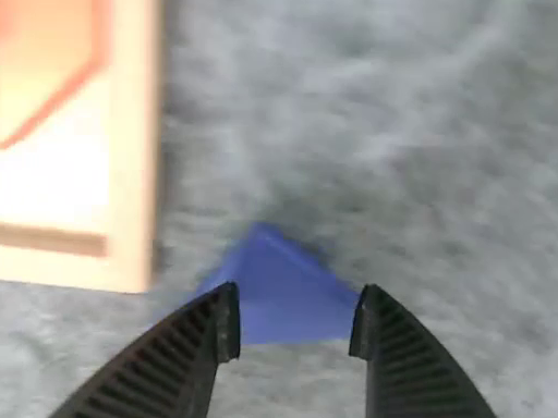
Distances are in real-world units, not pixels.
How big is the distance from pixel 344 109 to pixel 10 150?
0.283 feet

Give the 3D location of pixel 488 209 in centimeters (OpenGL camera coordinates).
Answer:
(5.8, 0.0, -14.0)

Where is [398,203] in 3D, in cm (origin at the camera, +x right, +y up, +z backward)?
(3.3, 0.2, -13.7)

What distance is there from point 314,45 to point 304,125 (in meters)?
0.019

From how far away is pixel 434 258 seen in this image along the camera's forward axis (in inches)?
5.68

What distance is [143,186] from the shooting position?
0.124 m

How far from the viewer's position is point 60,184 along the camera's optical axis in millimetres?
127

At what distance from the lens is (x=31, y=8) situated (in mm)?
111

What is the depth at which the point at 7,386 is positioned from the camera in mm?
149

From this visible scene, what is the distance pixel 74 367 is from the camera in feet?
0.483

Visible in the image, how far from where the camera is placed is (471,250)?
14.4 cm

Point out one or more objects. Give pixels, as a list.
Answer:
- blue triangle (283, 284)

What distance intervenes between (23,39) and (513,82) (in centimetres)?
11.9

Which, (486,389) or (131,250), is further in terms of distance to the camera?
(486,389)

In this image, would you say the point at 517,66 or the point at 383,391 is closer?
the point at 383,391

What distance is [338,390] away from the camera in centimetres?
15.8

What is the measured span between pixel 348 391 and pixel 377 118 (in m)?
0.087
